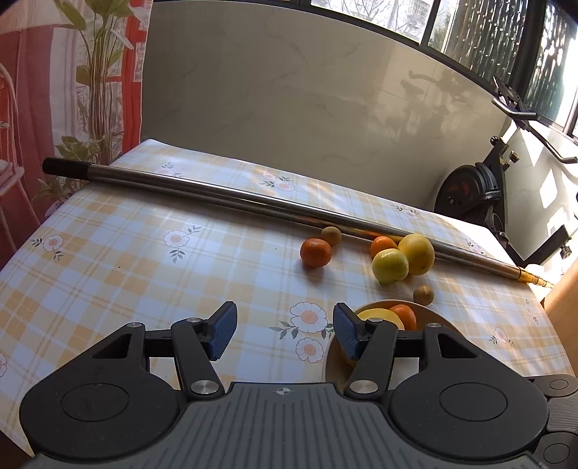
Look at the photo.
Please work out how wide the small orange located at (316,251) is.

My estimate is 37 mm.

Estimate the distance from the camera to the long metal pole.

Somewhere near 377 mm.

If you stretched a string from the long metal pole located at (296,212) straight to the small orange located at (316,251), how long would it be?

Around 87 mm.

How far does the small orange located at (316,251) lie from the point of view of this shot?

The camera is 310 mm from the small orange located at (316,251).

